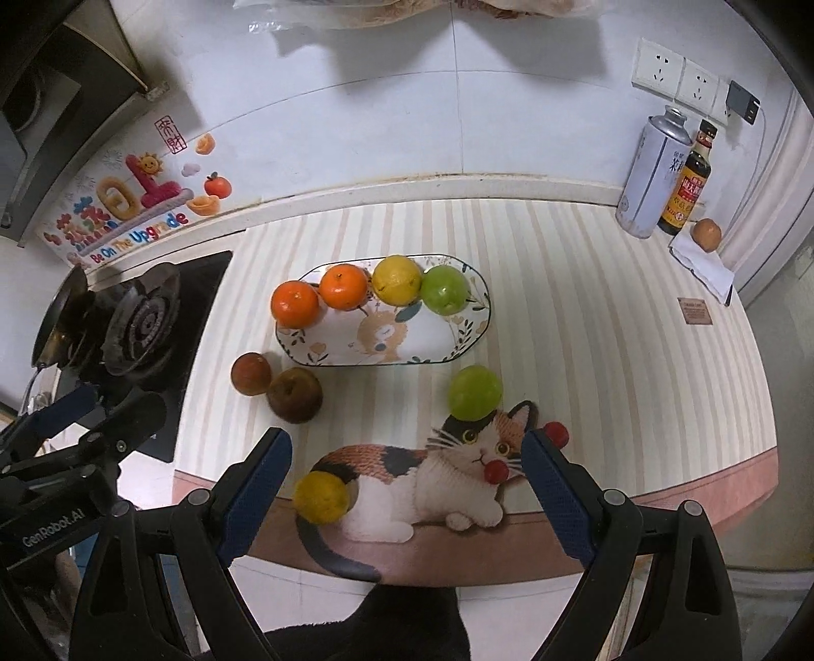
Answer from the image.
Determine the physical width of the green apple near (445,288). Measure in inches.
About 2.2 in.
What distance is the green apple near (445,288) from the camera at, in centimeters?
About 35.0 cm.
